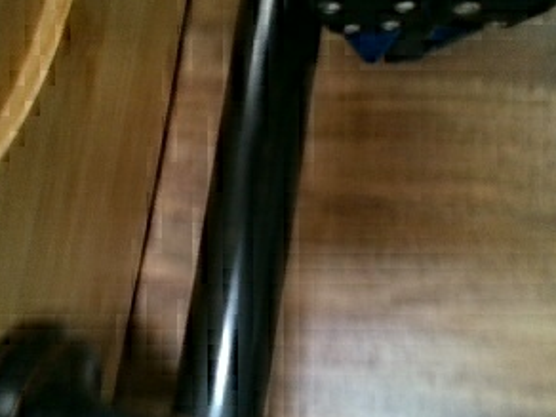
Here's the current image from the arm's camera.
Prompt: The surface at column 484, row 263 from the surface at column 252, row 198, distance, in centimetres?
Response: about 9.2 cm

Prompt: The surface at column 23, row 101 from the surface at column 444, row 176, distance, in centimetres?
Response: about 13.1 cm

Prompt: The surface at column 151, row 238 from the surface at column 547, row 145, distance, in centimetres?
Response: about 13.7 cm

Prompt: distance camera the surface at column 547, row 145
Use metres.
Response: about 0.193 m

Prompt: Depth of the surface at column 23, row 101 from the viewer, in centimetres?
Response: about 12.6 cm

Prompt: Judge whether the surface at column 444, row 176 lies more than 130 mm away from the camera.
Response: yes

